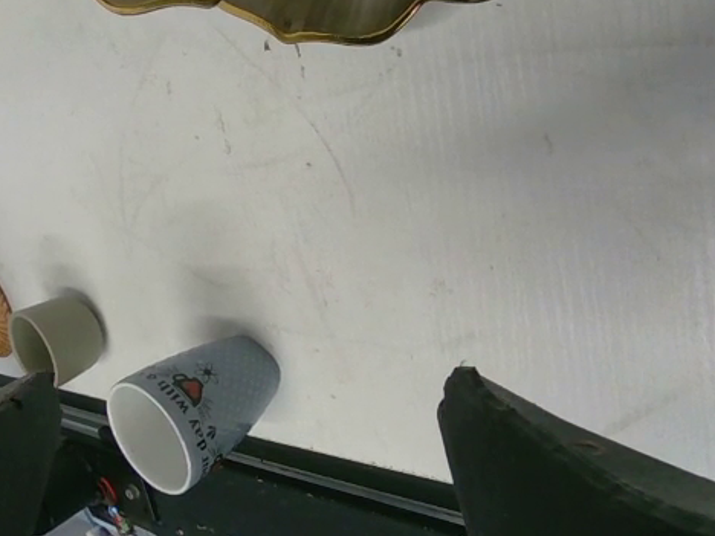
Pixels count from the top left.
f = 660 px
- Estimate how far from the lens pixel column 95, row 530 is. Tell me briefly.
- That's 24.7 inches.
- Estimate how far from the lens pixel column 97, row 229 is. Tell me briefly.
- That's 18.0 inches.
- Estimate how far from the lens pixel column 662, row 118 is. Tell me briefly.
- That's 9.6 inches.
